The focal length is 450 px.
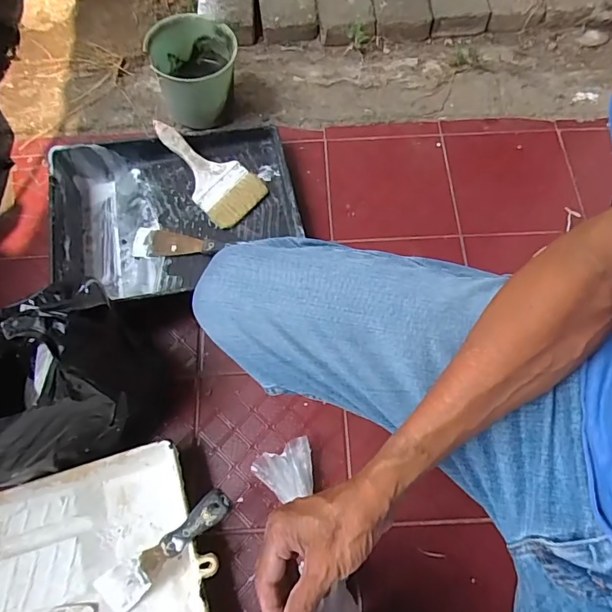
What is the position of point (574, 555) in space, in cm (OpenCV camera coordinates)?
(17.2, 16.0, 29.2)

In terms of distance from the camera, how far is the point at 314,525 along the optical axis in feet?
1.042

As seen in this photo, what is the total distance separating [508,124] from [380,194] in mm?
275

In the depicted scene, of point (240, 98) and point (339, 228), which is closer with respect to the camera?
point (339, 228)

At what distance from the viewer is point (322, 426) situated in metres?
0.610

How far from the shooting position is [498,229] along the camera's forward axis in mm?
716

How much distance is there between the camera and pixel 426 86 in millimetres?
837

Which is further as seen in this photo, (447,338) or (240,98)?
(240,98)

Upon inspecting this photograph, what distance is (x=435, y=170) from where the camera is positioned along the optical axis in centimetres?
76.9

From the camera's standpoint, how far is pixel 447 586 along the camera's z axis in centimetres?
54.8

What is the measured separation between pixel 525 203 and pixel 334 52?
466mm

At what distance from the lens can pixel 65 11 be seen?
936 mm

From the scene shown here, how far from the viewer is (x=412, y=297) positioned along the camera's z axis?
14.57 inches

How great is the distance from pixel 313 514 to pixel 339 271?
0.190m

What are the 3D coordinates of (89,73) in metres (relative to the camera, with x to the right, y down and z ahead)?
(-0.409, -0.440, 0.860)

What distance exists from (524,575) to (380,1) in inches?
37.40

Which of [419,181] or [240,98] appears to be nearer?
[419,181]

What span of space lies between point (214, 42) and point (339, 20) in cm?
25.6

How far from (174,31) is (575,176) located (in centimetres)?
71.3

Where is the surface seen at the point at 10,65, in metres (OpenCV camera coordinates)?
(-0.559, -0.456, 0.861)

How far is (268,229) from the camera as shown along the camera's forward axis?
27.72 inches

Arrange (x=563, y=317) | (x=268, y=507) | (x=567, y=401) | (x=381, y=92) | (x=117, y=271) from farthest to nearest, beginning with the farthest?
(x=381, y=92), (x=117, y=271), (x=268, y=507), (x=567, y=401), (x=563, y=317)

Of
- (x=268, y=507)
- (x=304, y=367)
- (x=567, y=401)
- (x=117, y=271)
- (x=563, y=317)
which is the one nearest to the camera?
(x=563, y=317)
